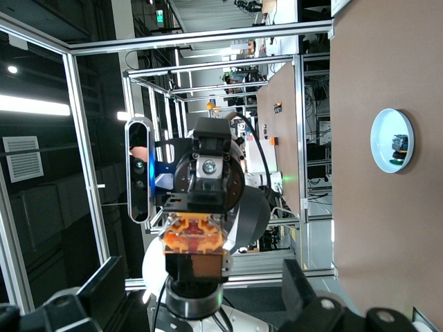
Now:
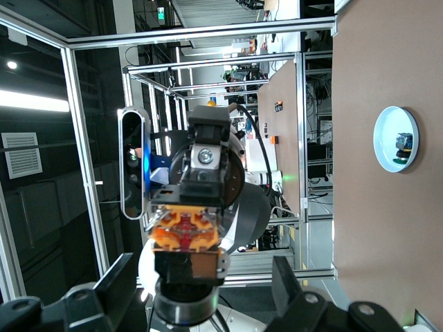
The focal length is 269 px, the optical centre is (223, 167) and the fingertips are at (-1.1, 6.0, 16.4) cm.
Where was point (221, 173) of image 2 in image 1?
[223, 181]
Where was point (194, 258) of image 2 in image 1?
[202, 259]
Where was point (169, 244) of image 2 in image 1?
[179, 247]
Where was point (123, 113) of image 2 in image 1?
[130, 123]
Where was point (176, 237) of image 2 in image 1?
[185, 241]
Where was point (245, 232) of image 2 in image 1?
[245, 233]
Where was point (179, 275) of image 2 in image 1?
[188, 274]
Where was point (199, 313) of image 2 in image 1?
[205, 308]
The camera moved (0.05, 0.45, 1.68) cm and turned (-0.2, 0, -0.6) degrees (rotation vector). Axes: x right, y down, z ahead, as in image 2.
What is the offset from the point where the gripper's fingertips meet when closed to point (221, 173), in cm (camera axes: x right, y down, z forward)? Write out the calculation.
Same point in image 1: (223, 181)
Lens distortion: small
Corrected for the turn = (223, 181) rotated by (0.2, 0, 0.6) degrees = (223, 180)
Parallax in y = 180 − 173 = 7 px, too small to triangulate
Depth by eye ≈ 21.1 cm
Right of the camera = (x − centre x) × depth / focal length = (221 − 223) × 21.1 / 269 = -0.2 cm
Down from the camera = (y − centre y) × depth / focal length = (173 − 167) × 21.1 / 269 = 0.5 cm
From the fingertips = (right, down, depth) − fingertips = (-0.2, 0.5, 21.1) − (-1.1, 6.0, 16.4) = (0.9, -5.5, 4.7) cm
If I closed now, would that point be between the fingertips? no
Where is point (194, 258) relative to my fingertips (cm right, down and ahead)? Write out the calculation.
Same point in image 1: (202, 259)
Lens distortion: small
Corrected for the turn = (202, 259) rotated by (0.2, 0, 0.6) degrees = (201, 258)
Parallax in x = 201 − 194 = 7 px, too small to triangulate
Depth by eye ≈ 17.8 cm
Right of the camera = (x − centre x) × depth / focal length = (194 − 223) × 17.8 / 269 = -1.9 cm
Down from the camera = (y − centre y) × depth / focal length = (258 − 167) × 17.8 / 269 = 6.0 cm
From the fingertips = (right, down, depth) − fingertips = (-1.9, 6.0, 17.8) − (-1.1, 6.0, 16.4) = (-0.8, 0.0, 1.4) cm
If I closed now, would that point be between the fingertips? maybe
